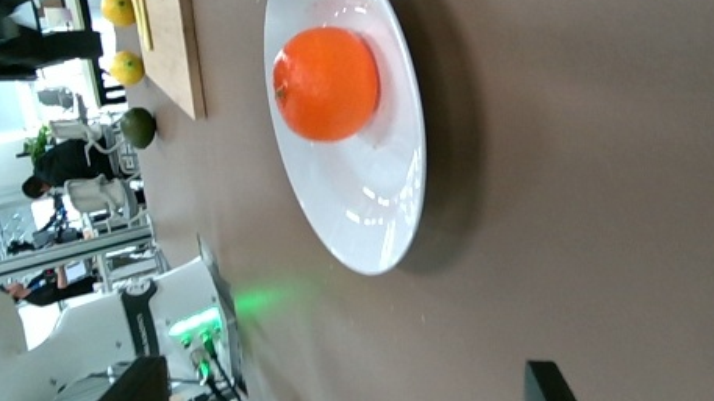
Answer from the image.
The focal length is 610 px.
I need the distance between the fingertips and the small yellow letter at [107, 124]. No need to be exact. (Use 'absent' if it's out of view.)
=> absent
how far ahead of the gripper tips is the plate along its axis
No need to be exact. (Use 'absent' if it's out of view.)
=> 26 centimeters
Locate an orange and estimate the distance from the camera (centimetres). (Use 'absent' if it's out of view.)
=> [327, 83], 37 centimeters
